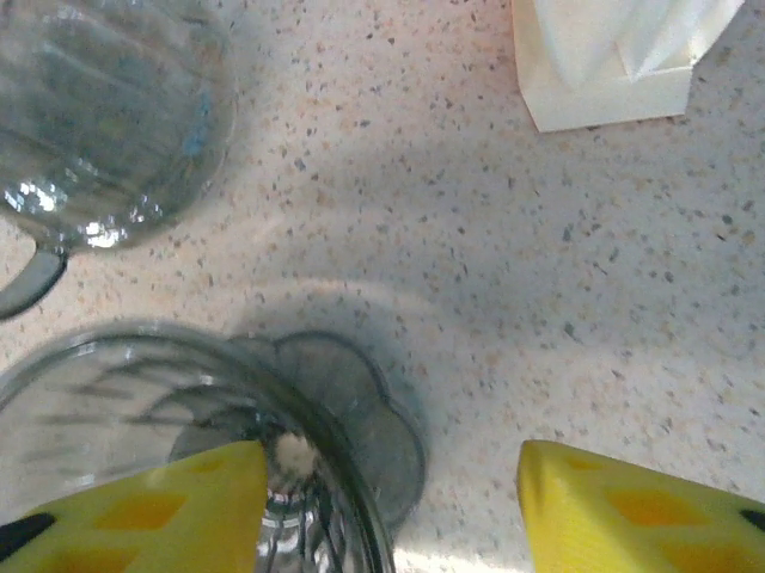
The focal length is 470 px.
Q: Is a rightward move of the smoky grey dripper required to bring it in line with the stationary gripper? Format: JSON
A: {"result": true}
Q: How should the gripper move sideways to get away from the filter box at (610, 60): to the left or to the right? Format: JSON
A: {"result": "left"}
Q: In the camera frame, which vertical direction should the end effector take to reach the filter box at (610, 60): down or up? Format: JSON
A: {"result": "up"}
